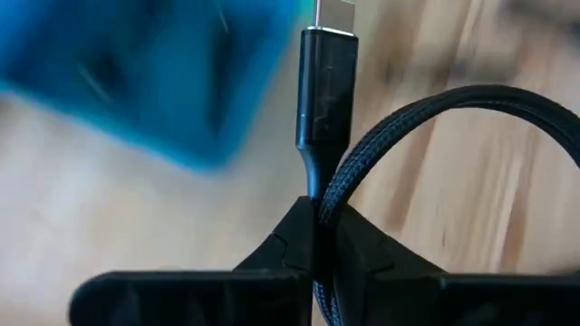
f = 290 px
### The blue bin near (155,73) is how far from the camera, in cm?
28.6 centimetres

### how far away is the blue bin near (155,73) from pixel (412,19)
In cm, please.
27.2 centimetres

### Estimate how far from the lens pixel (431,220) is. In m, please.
0.266 metres

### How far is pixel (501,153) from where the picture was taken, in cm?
28.2 centimetres

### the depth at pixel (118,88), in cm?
28.2 centimetres

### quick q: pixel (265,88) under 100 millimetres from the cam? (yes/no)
no

